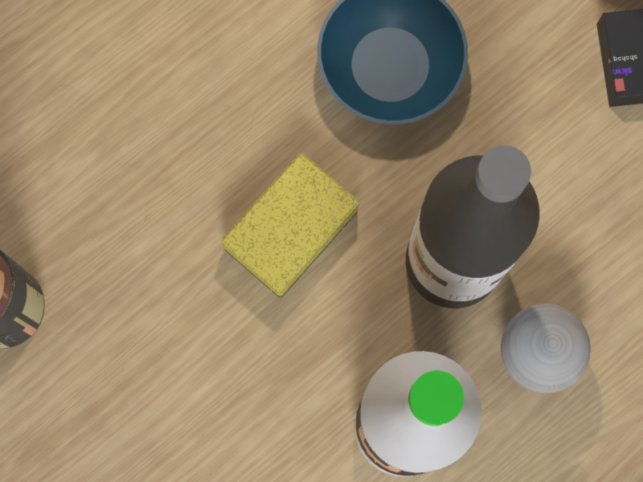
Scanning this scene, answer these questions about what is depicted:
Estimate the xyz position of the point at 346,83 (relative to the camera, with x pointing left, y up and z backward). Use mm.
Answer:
(-19, 125, -1111)

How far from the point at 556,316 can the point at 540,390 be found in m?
0.057

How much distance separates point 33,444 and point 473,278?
0.370 metres

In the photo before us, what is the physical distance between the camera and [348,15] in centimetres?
111.1

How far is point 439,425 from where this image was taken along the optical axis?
0.784 metres

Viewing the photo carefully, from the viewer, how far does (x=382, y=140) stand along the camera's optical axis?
43.87 inches

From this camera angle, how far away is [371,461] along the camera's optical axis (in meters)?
1.031

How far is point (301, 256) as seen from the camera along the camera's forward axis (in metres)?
1.062

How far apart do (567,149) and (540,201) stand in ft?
0.156

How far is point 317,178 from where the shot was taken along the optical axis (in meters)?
1.073

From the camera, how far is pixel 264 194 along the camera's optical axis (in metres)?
1.071

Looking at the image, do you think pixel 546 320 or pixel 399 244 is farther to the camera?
pixel 399 244

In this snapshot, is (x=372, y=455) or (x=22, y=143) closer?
(x=372, y=455)

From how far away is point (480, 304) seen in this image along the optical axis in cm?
109.1

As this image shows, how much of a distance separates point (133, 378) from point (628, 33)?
18.58 inches

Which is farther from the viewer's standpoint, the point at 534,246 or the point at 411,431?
the point at 534,246

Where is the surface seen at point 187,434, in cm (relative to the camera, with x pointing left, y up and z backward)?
(10.2, -14.8, -107.1)
